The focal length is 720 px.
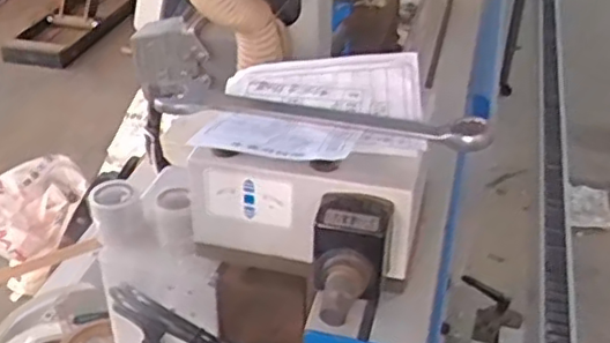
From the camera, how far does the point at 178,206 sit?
1.899 ft

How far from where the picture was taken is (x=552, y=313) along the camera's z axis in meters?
0.82

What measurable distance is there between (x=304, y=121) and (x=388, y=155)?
7.1cm

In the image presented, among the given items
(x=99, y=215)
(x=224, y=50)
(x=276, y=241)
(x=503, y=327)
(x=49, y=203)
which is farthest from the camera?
(x=49, y=203)

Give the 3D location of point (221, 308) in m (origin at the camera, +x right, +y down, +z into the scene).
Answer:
(-0.069, 0.113, 0.589)

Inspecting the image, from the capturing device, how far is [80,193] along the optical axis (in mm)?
2082

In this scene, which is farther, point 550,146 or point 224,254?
point 550,146

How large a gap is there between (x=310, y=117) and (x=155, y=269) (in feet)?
0.58

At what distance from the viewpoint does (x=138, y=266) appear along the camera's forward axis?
577 mm

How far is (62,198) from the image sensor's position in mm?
2044

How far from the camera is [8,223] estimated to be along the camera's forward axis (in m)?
2.02

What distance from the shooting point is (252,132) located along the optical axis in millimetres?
503

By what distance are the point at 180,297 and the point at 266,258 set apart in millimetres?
98

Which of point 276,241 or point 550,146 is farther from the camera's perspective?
point 550,146

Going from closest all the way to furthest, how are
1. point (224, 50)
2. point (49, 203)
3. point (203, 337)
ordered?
point (203, 337) < point (224, 50) < point (49, 203)

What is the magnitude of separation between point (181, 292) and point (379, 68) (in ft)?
0.78

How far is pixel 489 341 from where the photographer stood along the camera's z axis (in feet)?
4.08

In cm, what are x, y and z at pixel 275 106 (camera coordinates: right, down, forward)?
(-2.3, -5.0, 55.9)

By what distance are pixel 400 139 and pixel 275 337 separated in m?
0.20

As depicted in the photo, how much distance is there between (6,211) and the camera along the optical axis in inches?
79.74

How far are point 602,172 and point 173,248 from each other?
1.93 m

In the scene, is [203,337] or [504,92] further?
[504,92]

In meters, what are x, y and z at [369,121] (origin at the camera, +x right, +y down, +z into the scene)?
(0.046, -0.036, 0.530)
